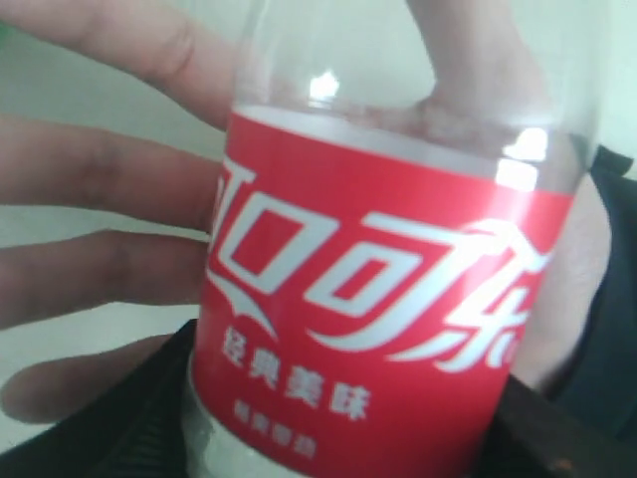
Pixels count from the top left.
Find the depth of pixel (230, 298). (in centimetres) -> 7.3 centimetres
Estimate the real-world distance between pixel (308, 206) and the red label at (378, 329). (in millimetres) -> 19 millimetres
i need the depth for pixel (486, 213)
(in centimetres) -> 6.5 centimetres
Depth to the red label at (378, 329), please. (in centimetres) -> 6.6 centimetres
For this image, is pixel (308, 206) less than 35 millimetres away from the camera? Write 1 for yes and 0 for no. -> 0
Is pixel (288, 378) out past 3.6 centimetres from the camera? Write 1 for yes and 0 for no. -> 1
